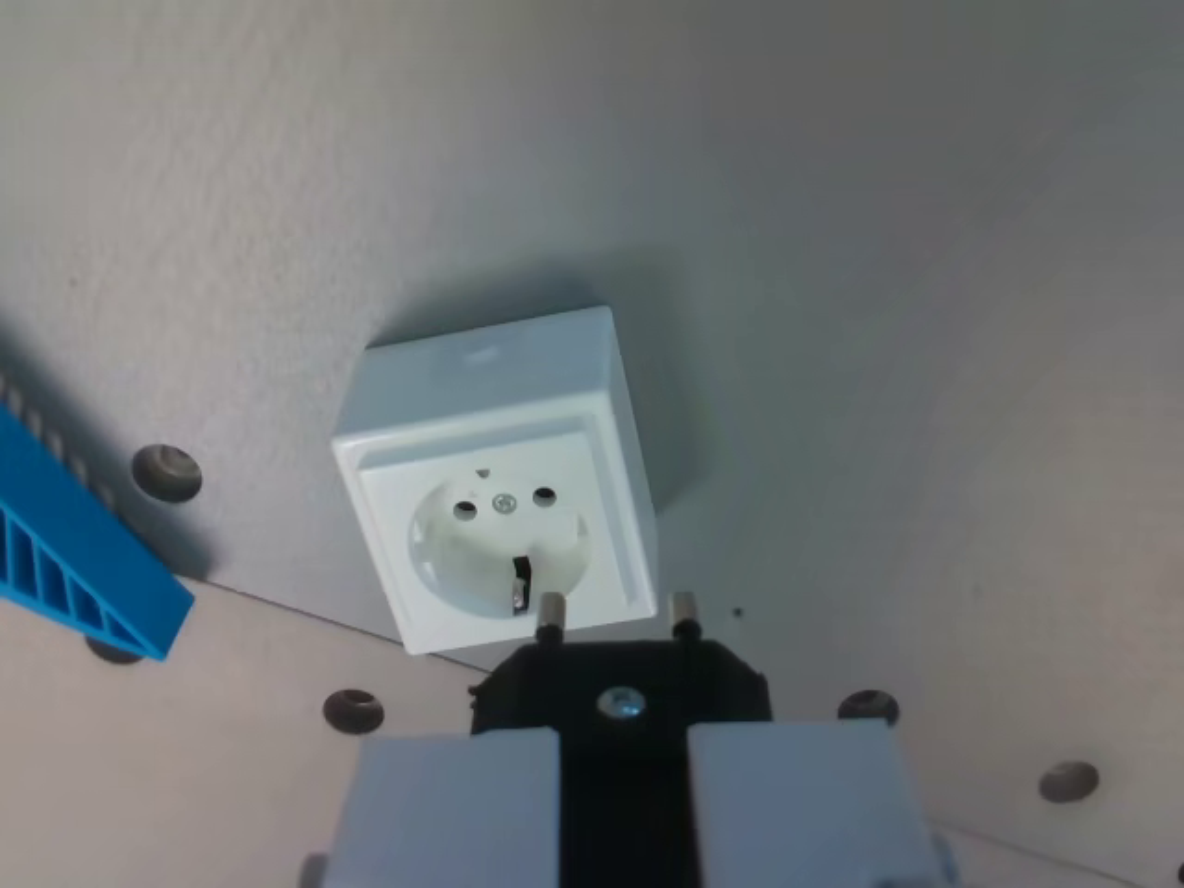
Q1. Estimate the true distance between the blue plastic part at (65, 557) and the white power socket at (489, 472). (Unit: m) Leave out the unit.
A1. 0.110

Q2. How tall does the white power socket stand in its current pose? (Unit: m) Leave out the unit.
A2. 0.048

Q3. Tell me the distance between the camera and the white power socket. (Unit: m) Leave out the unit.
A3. 0.245

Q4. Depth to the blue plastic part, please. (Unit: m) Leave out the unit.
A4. 0.274

